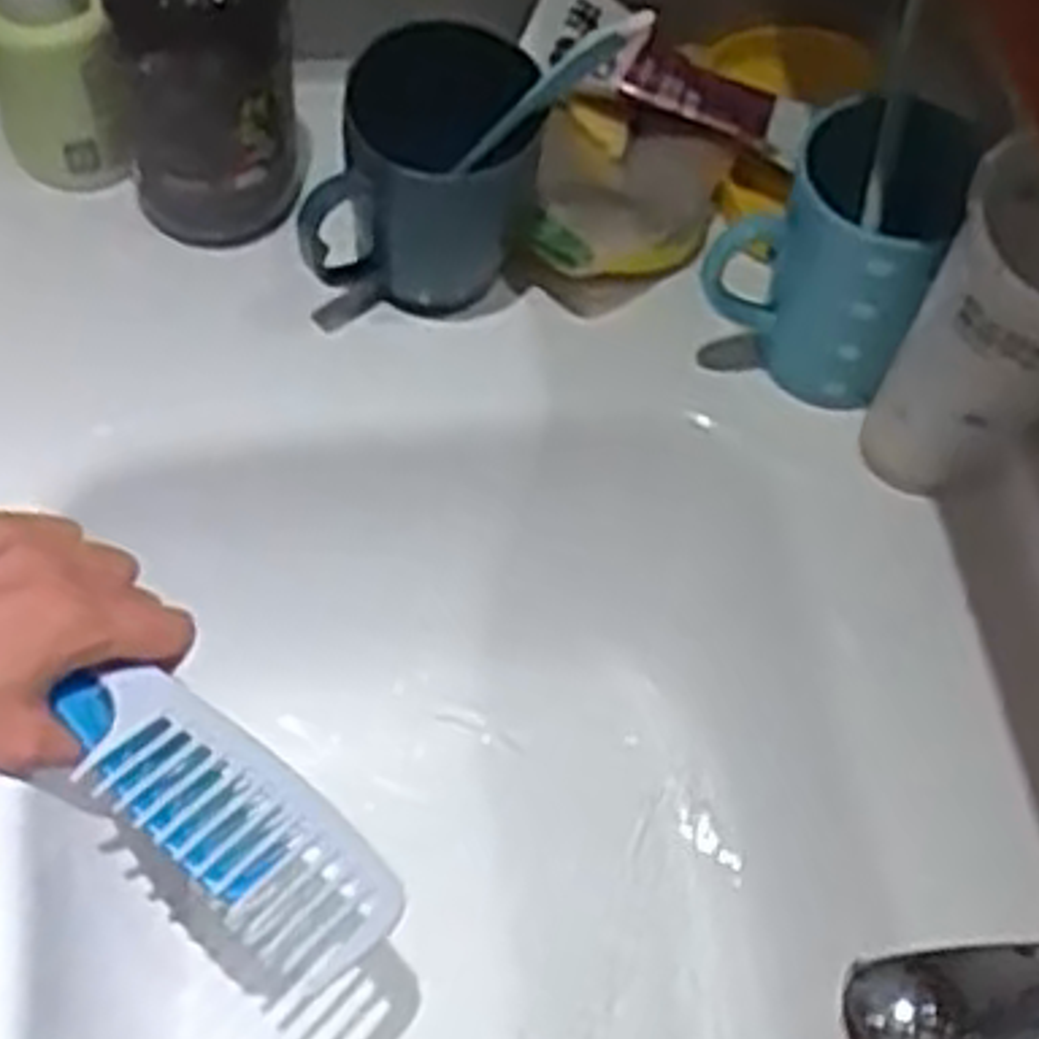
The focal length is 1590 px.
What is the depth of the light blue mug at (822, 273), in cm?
66.3
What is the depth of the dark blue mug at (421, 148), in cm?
68.2
